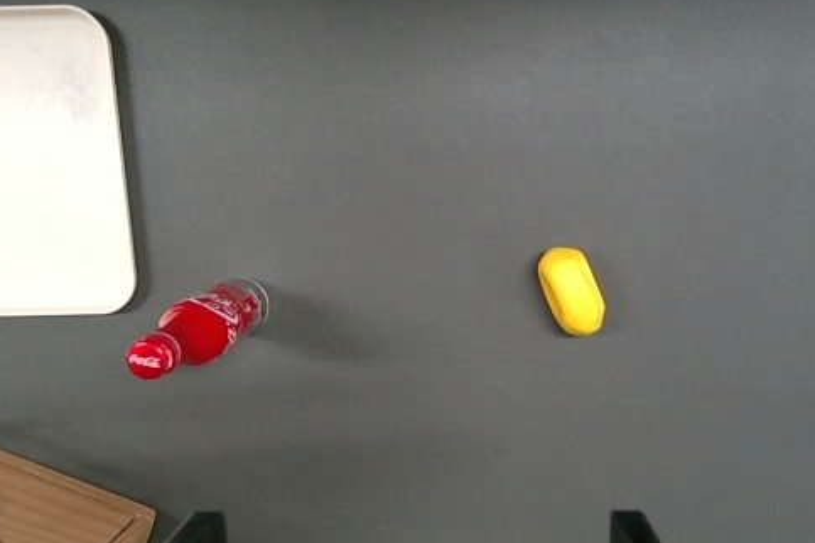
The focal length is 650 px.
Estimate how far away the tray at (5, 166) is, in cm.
57.0
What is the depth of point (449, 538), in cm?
64.2
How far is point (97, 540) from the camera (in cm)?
56.8
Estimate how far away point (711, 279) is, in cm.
59.4
